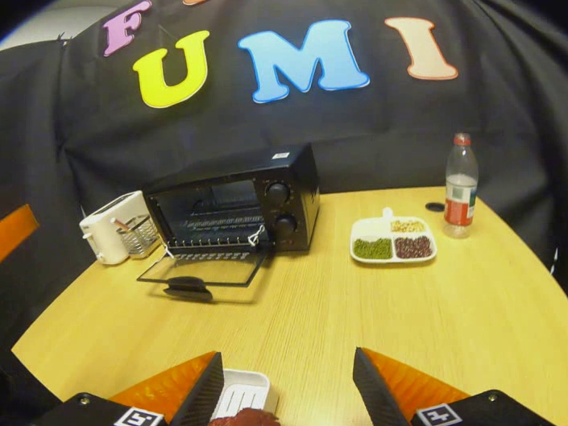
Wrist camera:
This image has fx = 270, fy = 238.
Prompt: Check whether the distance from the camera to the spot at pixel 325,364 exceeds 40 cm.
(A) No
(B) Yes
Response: A

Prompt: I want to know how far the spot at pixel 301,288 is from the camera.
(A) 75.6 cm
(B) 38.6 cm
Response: B

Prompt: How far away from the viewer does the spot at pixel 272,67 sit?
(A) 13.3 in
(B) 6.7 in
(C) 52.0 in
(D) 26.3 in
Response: D

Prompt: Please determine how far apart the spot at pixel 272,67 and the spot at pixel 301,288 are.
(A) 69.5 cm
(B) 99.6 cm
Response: A

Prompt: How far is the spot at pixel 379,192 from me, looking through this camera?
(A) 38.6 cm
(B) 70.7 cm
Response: B

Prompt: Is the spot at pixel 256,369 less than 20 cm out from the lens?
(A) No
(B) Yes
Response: A

